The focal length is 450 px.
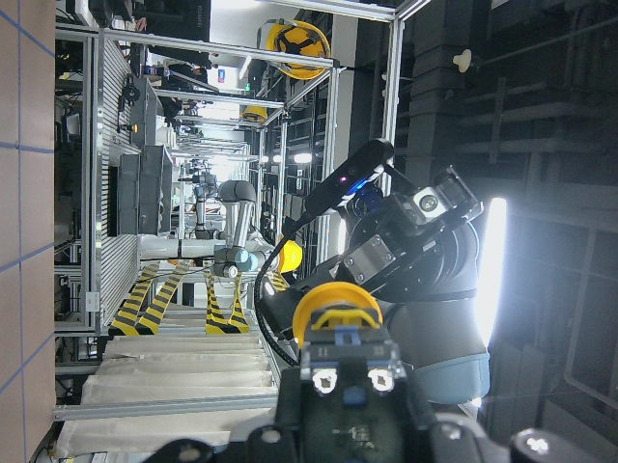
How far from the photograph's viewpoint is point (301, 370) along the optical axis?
5.21 inches

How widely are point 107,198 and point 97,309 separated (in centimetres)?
46.3

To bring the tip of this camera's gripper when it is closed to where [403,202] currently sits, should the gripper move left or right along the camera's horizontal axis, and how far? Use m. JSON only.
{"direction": "right", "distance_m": 0.039}

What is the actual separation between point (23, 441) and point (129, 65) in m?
1.856

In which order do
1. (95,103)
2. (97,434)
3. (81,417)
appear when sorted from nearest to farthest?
(81,417) → (95,103) → (97,434)

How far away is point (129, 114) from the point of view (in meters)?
2.203

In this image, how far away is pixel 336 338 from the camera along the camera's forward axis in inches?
5.86

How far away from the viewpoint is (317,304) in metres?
0.191

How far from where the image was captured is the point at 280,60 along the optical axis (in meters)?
1.814

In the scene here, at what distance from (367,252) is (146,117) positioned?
233.5cm

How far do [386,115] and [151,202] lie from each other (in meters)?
1.130

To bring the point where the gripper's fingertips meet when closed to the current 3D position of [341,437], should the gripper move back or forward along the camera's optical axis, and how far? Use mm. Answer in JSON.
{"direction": "back", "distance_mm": 36}

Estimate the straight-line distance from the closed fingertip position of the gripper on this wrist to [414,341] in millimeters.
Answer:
292

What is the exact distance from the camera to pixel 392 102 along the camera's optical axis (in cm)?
138.0

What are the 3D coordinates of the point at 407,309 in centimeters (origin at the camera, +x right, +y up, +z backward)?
(9.4, -7.5, -43.9)

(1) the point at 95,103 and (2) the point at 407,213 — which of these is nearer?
(2) the point at 407,213

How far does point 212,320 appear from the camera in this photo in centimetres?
208.7

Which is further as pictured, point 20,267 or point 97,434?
point 97,434

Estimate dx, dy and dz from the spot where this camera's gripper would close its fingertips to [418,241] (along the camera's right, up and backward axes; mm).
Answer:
(50, 53, -102)

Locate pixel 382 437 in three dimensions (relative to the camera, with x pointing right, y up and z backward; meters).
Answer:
(0.020, -0.057, -0.125)

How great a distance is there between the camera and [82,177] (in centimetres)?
169.9

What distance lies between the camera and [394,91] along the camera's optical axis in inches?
54.08

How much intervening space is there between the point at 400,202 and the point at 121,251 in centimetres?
228.7

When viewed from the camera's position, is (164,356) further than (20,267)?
Yes

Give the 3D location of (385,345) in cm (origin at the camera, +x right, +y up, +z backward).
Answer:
(2.3, -3.5, -14.0)

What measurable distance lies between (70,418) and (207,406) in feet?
1.272

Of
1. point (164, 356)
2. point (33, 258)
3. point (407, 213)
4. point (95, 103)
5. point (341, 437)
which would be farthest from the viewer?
point (164, 356)
